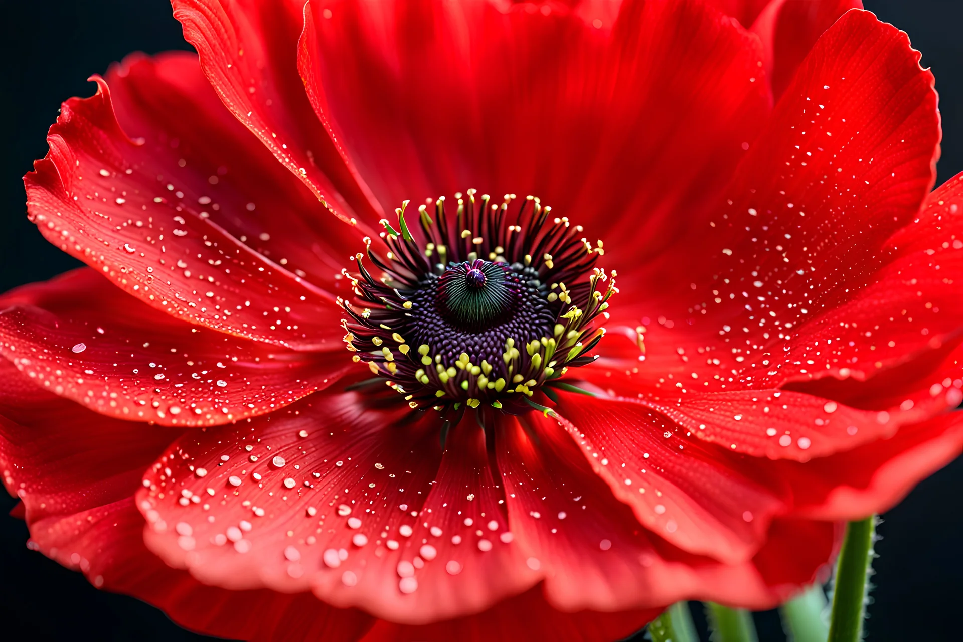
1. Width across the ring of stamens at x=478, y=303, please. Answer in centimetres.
2.6
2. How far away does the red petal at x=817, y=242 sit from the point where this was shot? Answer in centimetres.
11.6
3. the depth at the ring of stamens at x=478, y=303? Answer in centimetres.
12.2
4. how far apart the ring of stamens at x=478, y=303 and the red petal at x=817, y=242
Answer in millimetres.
30
